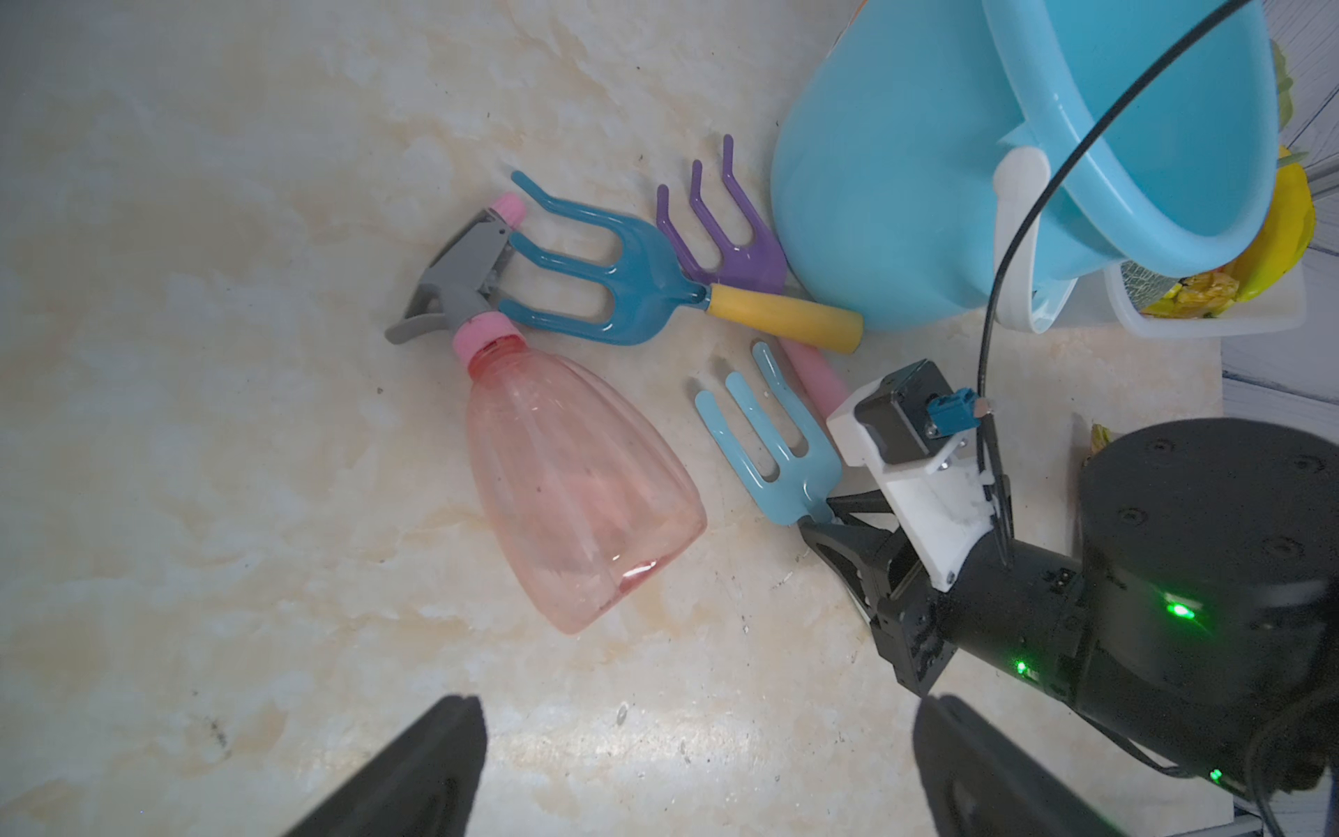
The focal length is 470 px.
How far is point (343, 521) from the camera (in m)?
0.212
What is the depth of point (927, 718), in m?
0.088
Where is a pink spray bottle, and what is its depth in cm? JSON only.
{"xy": [588, 492], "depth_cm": 18.3}
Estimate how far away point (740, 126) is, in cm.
32.1
